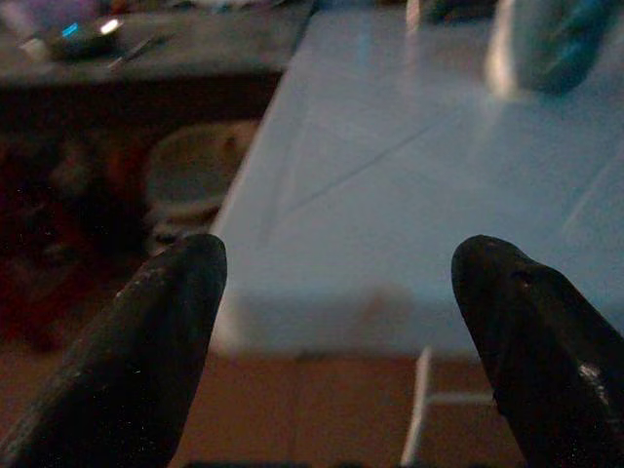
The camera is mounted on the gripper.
how far is pixel <473, 274> from pixel <515, 338> in real life
Use inches. about 0.8 inches
Compare pixel <314, 148> with pixel <515, 338>: which one is closer to the camera? pixel <515, 338>
Compare pixel <151, 192> with pixel <510, 273>: which one is closer to the camera? pixel <510, 273>
What's nearer the camera in this picture, pixel <473, 274> or pixel <139, 316>? pixel <139, 316>
Checking: how far is pixel <189, 346> from my camera right now? Use inches. about 3.0 inches
How far is pixel <151, 192> located from pixel <189, 346>? Use inches. about 35.7 inches
